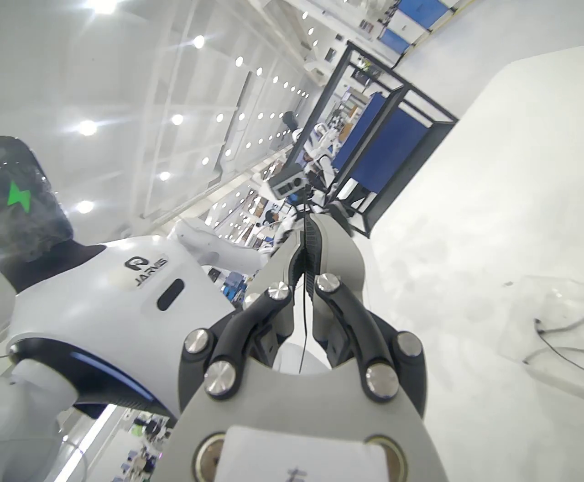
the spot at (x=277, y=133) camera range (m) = 6.0
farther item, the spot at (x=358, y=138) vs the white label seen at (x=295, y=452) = spot at (x=358, y=138)
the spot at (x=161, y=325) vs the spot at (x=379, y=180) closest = spot at (x=161, y=325)
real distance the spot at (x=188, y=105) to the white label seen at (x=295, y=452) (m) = 4.9
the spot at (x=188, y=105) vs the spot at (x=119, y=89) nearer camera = spot at (x=119, y=89)
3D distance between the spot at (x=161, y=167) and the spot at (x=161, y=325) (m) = 4.6
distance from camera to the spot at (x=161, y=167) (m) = 4.0
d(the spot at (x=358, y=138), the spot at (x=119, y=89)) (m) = 3.2
